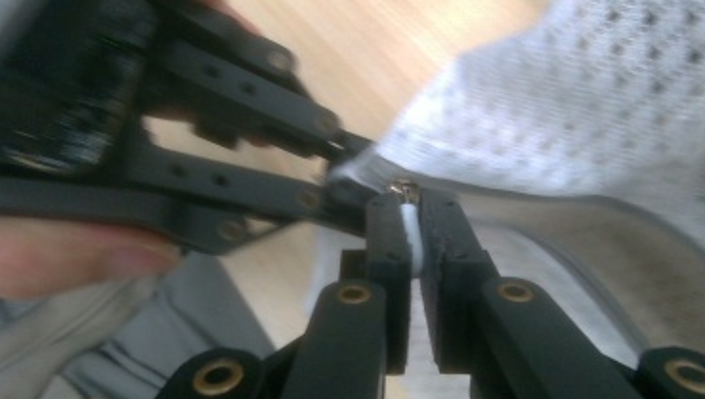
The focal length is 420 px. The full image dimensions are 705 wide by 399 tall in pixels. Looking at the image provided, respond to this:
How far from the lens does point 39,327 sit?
0.303 meters

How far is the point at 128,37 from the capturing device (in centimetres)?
7.8

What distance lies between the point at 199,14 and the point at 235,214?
0.045 metres

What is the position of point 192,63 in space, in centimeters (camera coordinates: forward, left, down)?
(9.0, 3.4, -2.9)

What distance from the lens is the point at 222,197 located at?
8.6 cm

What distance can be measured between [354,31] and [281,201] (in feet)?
0.460

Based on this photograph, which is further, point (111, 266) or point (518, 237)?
point (518, 237)

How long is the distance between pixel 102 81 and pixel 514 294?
0.087 meters

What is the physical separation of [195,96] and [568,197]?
135 millimetres

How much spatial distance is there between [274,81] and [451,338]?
3.00 inches

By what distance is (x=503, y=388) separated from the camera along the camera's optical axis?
0.073 metres

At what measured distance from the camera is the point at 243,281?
0.199m

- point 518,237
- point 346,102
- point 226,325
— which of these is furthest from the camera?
point 226,325

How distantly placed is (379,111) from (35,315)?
0.987ft

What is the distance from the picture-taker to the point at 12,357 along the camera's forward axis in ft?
0.909

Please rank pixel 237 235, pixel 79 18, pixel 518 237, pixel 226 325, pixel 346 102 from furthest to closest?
pixel 226 325, pixel 346 102, pixel 518 237, pixel 237 235, pixel 79 18

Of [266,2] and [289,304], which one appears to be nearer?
[289,304]

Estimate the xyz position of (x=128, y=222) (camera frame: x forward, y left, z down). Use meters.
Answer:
(0.077, 0.041, 0.004)

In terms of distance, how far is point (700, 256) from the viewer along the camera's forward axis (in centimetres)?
14.4

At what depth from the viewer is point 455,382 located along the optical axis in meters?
0.161

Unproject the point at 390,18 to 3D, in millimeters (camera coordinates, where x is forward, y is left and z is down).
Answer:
(201, -19, -88)

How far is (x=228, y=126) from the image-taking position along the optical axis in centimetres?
10.3
